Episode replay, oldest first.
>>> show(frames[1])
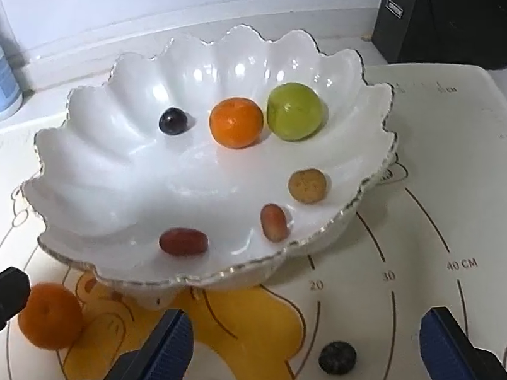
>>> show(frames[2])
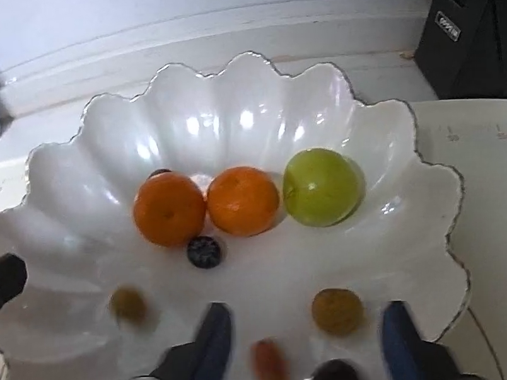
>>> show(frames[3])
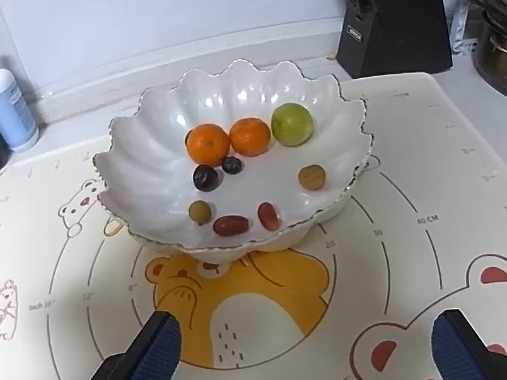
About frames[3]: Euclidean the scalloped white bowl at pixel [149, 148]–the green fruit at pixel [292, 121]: 0.171 m
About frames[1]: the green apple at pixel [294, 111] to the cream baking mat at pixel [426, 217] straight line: 0.133 m
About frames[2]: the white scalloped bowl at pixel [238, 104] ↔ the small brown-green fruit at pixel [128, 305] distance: 0.161 m
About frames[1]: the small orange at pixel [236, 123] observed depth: 0.307 m
